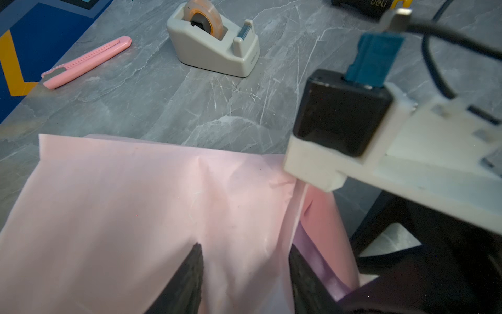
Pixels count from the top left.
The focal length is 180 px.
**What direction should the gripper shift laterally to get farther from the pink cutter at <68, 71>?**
Right.

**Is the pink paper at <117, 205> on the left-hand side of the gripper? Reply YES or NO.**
YES.

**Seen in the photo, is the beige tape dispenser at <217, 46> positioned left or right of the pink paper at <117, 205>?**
Right.

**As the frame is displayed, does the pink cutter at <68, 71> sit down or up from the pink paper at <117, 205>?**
Up.

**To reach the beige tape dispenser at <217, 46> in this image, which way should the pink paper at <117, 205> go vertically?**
Up.

